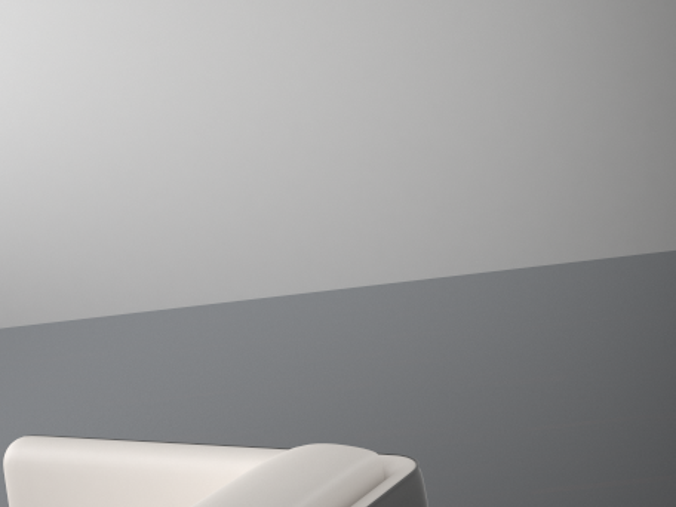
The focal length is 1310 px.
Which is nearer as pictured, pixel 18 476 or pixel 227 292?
pixel 18 476

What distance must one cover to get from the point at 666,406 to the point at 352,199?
2.80 metres

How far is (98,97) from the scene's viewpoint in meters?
6.80

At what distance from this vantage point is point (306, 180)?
6.75 metres

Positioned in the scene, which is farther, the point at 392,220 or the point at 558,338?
the point at 392,220

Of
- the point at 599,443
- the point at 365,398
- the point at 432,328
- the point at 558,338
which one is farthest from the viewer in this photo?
the point at 432,328

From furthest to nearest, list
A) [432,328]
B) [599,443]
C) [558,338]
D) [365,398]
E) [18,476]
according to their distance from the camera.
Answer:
[432,328] → [558,338] → [365,398] → [599,443] → [18,476]

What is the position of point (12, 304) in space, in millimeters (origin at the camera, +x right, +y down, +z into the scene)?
(-1713, 258, 7064)

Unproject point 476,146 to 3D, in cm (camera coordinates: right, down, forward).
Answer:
(70, -55, 661)

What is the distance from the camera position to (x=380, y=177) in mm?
6700

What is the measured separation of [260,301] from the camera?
681 cm

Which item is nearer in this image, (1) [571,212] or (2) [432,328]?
(2) [432,328]

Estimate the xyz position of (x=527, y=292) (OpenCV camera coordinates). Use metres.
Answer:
(0.88, 0.18, 6.13)

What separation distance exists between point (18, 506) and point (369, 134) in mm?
4337

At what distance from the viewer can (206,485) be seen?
2.28 m

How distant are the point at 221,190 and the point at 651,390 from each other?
3.02m

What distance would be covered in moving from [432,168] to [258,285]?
1094 mm

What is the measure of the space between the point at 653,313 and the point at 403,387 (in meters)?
1.21

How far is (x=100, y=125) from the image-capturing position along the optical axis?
683 centimetres

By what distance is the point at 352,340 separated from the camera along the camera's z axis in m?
5.71

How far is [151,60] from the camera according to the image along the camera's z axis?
22.1 ft

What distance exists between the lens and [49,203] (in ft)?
22.8

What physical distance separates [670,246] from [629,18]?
3.85ft
